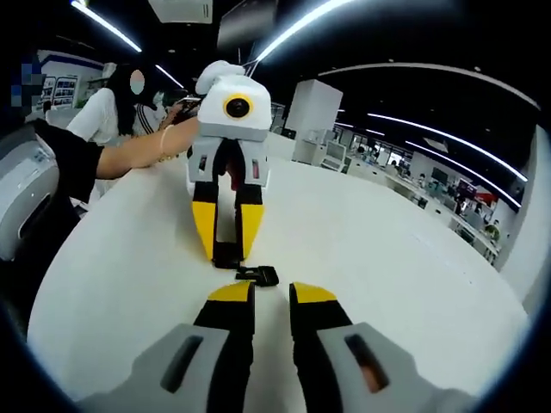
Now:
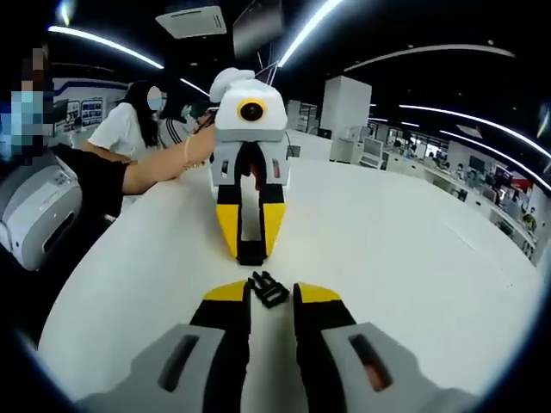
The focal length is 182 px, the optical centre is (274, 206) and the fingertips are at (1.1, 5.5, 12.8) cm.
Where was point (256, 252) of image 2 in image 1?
[232, 255]
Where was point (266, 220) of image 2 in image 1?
[244, 222]
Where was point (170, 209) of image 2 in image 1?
[143, 201]
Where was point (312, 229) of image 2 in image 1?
[288, 229]
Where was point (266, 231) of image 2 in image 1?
[243, 233]
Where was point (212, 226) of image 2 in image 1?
[185, 224]
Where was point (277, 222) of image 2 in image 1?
[255, 224]
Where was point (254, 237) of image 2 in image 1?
[229, 239]
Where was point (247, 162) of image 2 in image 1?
[226, 159]
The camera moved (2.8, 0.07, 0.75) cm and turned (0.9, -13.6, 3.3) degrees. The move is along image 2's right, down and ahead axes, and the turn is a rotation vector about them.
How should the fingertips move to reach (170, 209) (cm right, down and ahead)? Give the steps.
Match in image 1: (143, 201)
Lens distortion: too large to triangulate
Depth by eye ≈ 24.6 cm
Right of the camera ≈ -16.0 cm
Down from the camera ≈ 0.4 cm
Offset = (right, down, depth) - fingertips = (-16.0, 0.4, 24.6) - (1.1, 5.5, 12.8) = (-17.1, -5.1, 11.8) cm
Is that point where the fingertips would close? no
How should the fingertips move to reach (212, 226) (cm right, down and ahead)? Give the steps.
Match in image 1: (185, 224)
Lens distortion: too large to triangulate
Depth by eye ≈ 22.9 cm
Right of the camera ≈ -8.2 cm
Down from the camera ≈ 2.6 cm
Offset = (right, down, depth) - fingertips = (-8.2, 2.6, 22.9) - (1.1, 5.5, 12.8) = (-9.3, -2.9, 10.1) cm
Is that point where the fingertips would close? no
